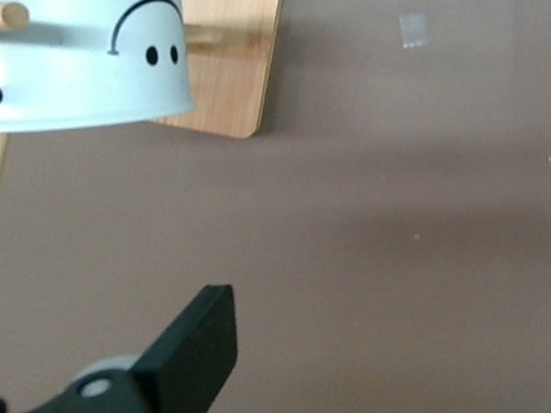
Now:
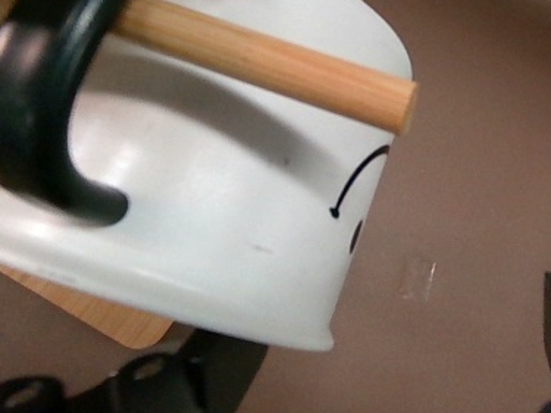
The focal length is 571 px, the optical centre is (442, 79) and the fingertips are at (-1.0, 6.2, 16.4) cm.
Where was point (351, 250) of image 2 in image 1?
[153, 62]
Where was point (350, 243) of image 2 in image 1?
[146, 60]
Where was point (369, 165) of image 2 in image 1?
[130, 17]
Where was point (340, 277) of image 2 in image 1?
[151, 79]
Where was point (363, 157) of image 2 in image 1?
[119, 16]
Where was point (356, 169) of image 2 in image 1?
[116, 24]
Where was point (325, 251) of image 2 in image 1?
[117, 73]
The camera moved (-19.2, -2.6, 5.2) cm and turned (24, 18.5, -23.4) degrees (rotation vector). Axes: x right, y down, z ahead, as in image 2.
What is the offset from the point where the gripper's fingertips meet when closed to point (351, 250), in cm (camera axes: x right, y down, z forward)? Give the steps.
In image 1: (153, 62)
Lens distortion: small
With the camera's turn undone = (153, 62) rotated by (-24, -18.5, 23.4) degrees = (-161, 135)
Parallax in x = -161 - 351 = -512 px
Pixels from centre = -161 - 442 = -603 px
Depth = (focal length · move right - pixels from centre · move ahead) / parallax = (571 · (-19.2) - (-603) · 5.2) / (-512) = (-10963.2 - (-3135.6)) / (-512) = -7827.6 / (-512) = 15.3 cm
Right of the camera = (x - centre x) · depth / focal length = (351 - 442) · 15.3 / 571 = -2.4 cm
Down from the camera = (y - centre y) · depth / focal length = (250 - 79) · 15.3 / 571 = 4.6 cm
From the fingertips = (right, down, depth) - fingertips = (-2.4, 4.6, 15.3) - (-1.0, 6.2, 16.4) = (-1.4, -1.6, -1.1) cm
Would closing now pinch that exact spot? maybe
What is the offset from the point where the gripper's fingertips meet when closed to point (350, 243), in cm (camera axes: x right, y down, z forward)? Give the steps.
In image 1: (146, 60)
Lens distortion: small
With the camera's turn undone = (146, 60) rotated by (-24, -18.5, 23.4) degrees = (-169, 129)
Parallax in x = -169 - 350 = -519 px
Pixels from centre = -169 - 442 = -611 px
Depth = (focal length · move right - pixels from centre · move ahead) / parallax = (571 · (-19.2) - (-611) · 5.2) / (-519) = (-10963.2 - (-3177.2)) / (-519) = -7786 / (-519) = 15.0 cm
Right of the camera = (x - centre x) · depth / focal length = (350 - 442) · 15.0 / 571 = -2.4 cm
Down from the camera = (y - centre y) · depth / focal length = (243 - 79) · 15.0 / 571 = 4.3 cm
From the fingertips = (right, down, depth) - fingertips = (-2.4, 4.3, 15.0) - (-1.0, 6.2, 16.4) = (-1.4, -1.9, -1.4) cm
Would closing now pinch that exact spot? no
